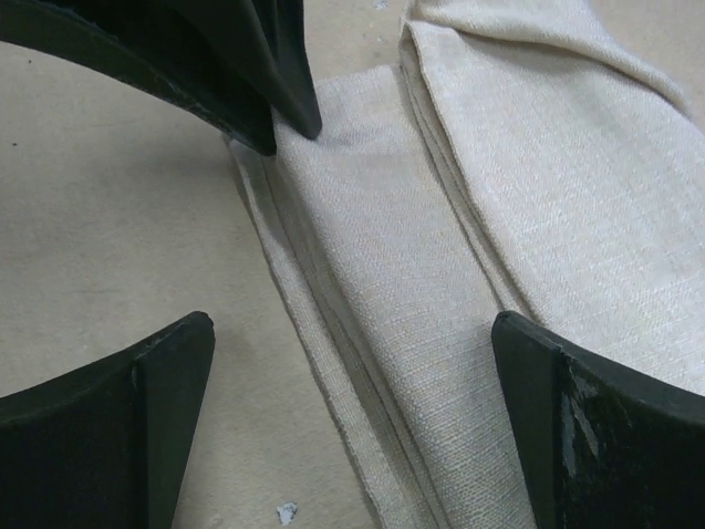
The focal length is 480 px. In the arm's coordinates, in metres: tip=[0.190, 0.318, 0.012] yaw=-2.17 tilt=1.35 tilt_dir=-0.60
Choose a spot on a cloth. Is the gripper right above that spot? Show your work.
Cloth: pixel (512, 183)
Going straight down, the gripper lands at: (352, 320)
Offset right in the image: about 0.055 m
Offset up in the image: about 0.046 m
Image right, in the arm's axes = (cos(yaw), sin(yaw)) = (cos(-2.17), sin(-2.17)) = (-0.564, -0.826)
Image up, in the arm's axes = (-sin(yaw), cos(yaw)) = (0.826, -0.564)
Move = offset right * image right + offset up * image up = 0.055 * (-0.564, -0.826) + 0.046 * (0.826, -0.564) = (0.007, -0.071) m
Target = tip + move = (0.190, 0.318) + (0.007, -0.071) = (0.197, 0.247) m
Length of the move = sqrt(0.007^2 + (-0.071)^2) = 0.071 m
Lined up (within 0.02 m)? 0.071 >= 0.02, so no
